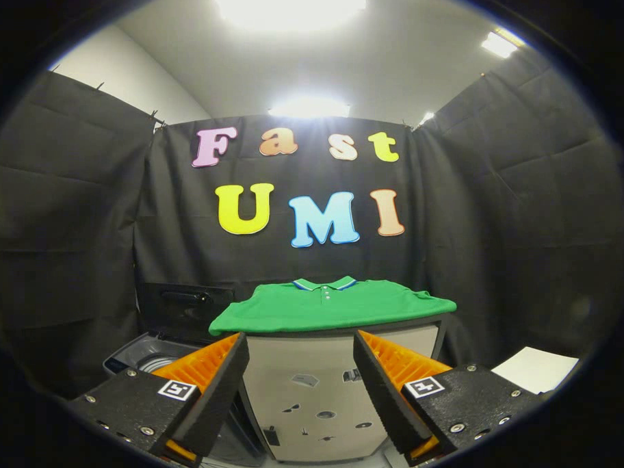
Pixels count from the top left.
### Compared with the green polo shirt at <332, 306>, is the washing machine at <148, 352> farther from the camera?
Yep

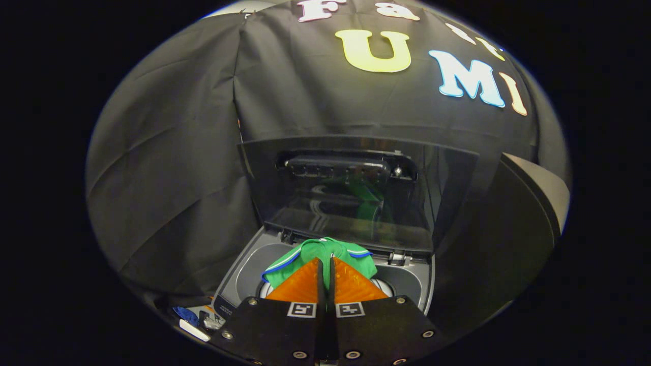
### Compared with the grey washing machine at <244, 269>, is the spot at <300, 137> farther from the camera?
Nope

